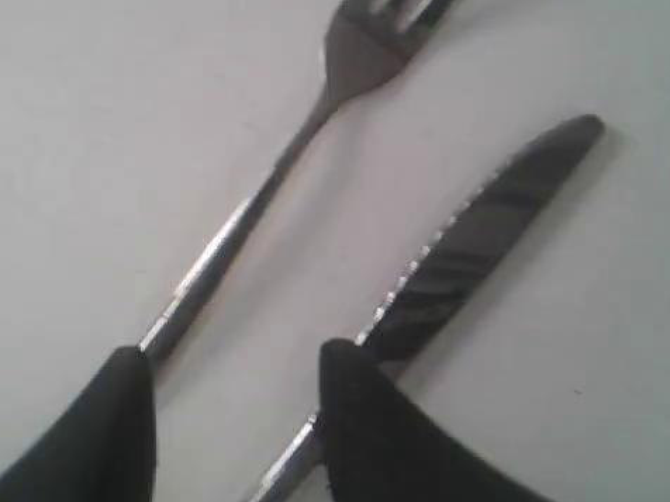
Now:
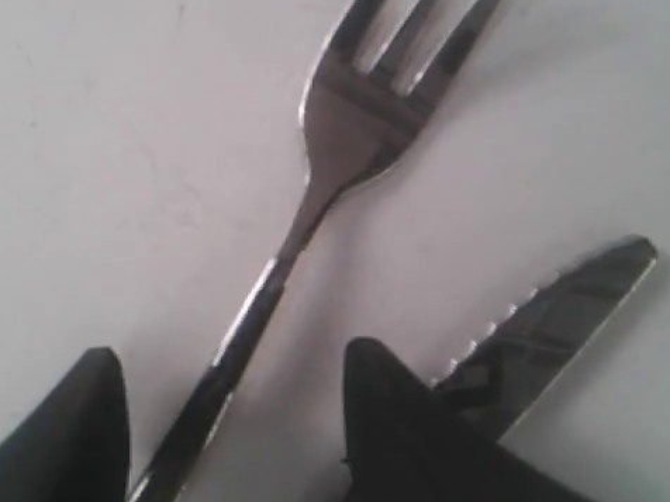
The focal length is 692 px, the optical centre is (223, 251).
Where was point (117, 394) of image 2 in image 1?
on the gripper
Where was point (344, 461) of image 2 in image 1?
on the gripper
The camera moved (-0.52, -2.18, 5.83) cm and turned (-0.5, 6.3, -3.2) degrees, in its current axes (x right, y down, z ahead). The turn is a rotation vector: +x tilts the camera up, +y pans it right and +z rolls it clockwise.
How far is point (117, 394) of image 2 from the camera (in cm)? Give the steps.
Same point in image 1: it moves with the camera, so can't triangulate
Depth by eye ≈ 11.6 cm
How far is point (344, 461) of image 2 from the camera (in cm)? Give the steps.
Same point in image 1: it moves with the camera, so can't triangulate
Depth by eye ≈ 10.2 cm
